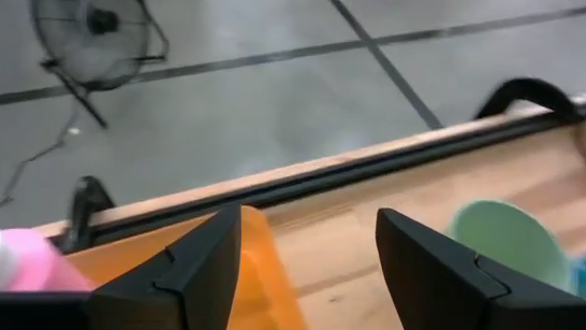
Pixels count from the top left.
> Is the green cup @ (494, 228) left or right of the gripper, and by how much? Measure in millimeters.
right: 161 mm
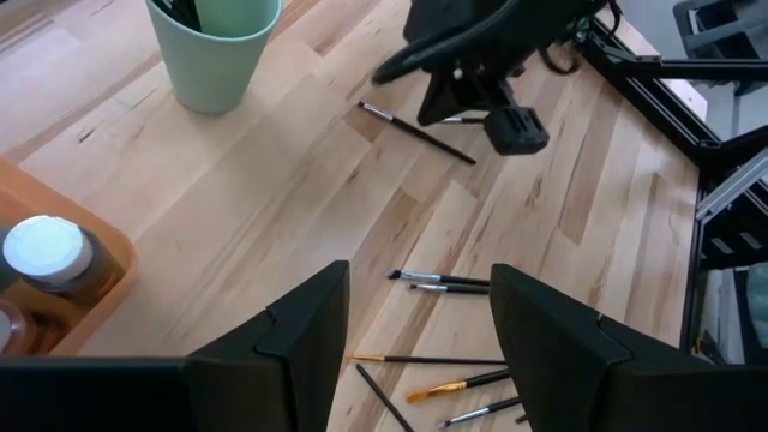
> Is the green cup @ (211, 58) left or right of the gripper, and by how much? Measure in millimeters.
left: 123 mm
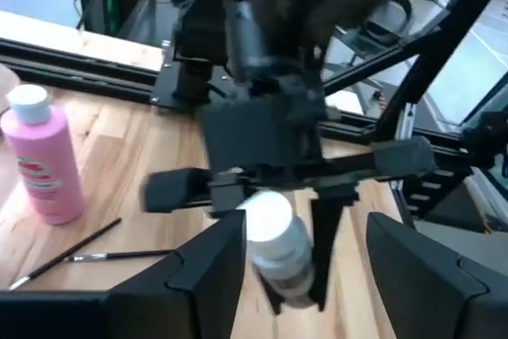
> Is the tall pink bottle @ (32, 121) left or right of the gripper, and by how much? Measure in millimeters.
left: 224 mm
